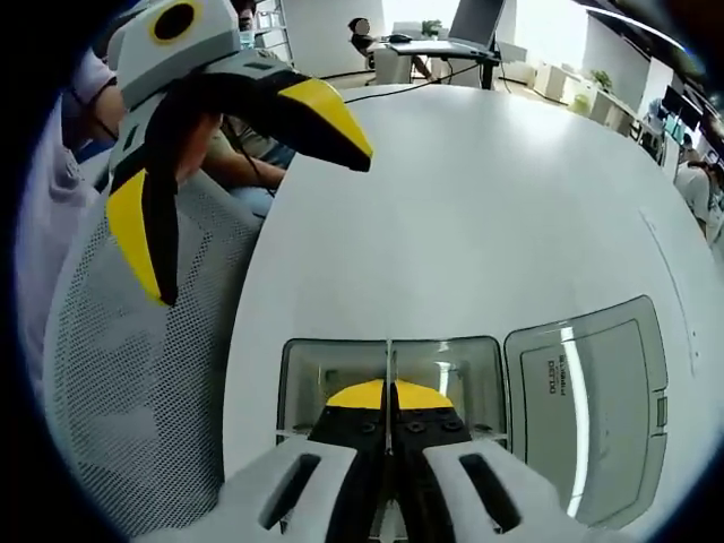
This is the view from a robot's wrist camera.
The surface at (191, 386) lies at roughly 5.6 inches from the camera.
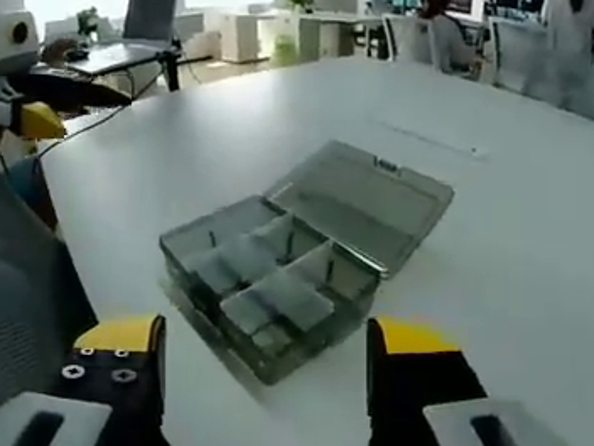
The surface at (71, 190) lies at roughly 17.8 inches from the camera.
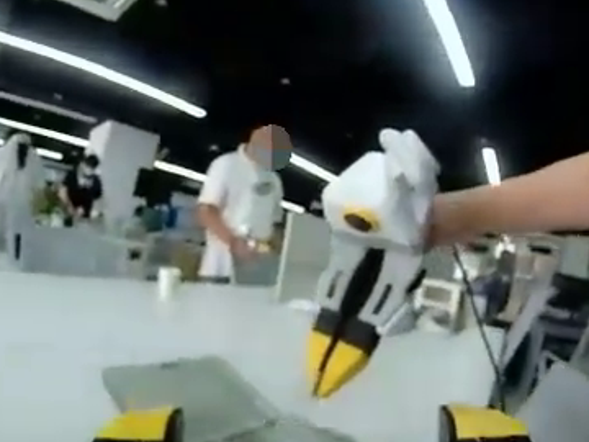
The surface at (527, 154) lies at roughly 149.6 inches from the camera.
